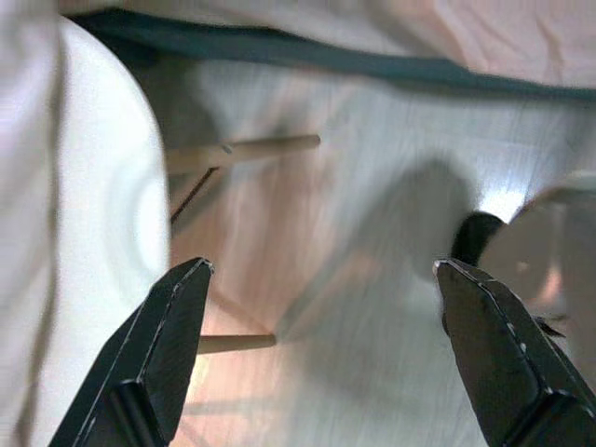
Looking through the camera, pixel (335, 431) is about 614 mm away.
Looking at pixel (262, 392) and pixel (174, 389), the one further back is pixel (262, 392).
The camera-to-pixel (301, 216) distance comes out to 620 mm.
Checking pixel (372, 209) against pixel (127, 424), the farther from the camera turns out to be pixel (372, 209).
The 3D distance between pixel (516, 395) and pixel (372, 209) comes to 519 mm.
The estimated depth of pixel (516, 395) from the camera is 72 mm.
